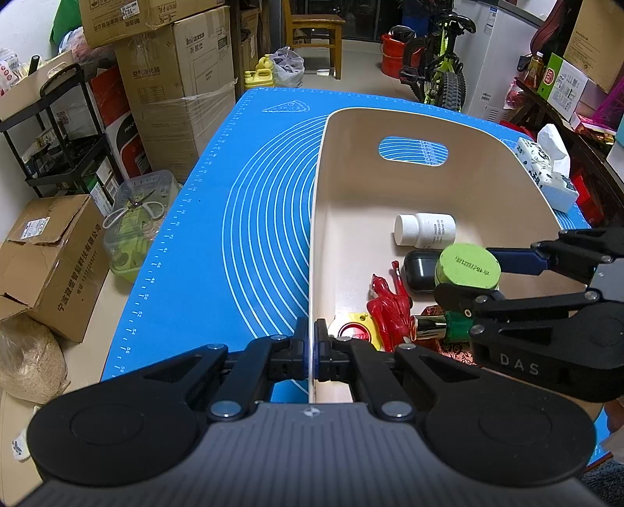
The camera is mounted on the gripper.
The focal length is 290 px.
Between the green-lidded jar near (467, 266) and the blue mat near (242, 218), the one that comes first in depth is the green-lidded jar.
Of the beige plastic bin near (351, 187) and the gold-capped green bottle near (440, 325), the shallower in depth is the gold-capped green bottle.
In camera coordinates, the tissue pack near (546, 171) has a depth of 345 millimeters.
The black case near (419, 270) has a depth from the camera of 250 millimeters.
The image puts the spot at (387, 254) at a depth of 301 millimeters.
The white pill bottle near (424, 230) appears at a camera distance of 279 millimeters.
